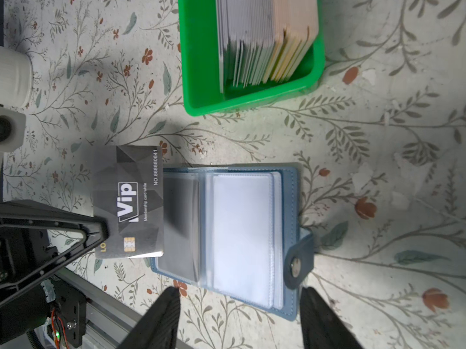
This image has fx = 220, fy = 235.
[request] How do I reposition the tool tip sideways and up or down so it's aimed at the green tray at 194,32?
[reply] 3.1cm to the left and 10.3cm up.
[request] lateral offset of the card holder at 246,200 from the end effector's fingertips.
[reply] 0.6cm to the right, approximately.
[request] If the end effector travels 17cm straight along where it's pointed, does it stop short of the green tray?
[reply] no
